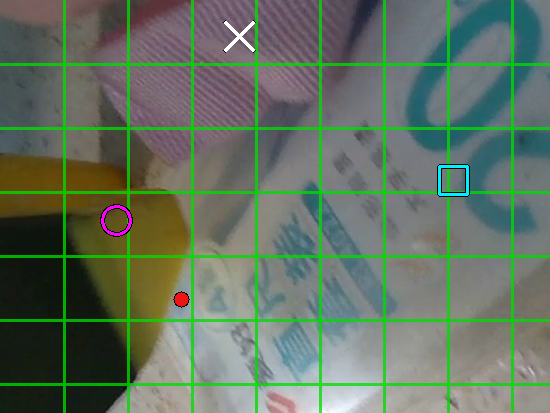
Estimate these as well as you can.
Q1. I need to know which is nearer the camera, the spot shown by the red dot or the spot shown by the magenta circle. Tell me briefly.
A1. That's the spot shown by the magenta circle.

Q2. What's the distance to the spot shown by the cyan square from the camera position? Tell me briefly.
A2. Maybe 10.2 cm.

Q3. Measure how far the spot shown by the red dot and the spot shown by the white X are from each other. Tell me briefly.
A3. Roughly 8.6 cm.

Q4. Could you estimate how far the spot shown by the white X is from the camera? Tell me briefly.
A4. That's 10.5 cm.

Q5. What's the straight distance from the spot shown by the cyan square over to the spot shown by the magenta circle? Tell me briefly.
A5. Around 6.4 cm, point to point.

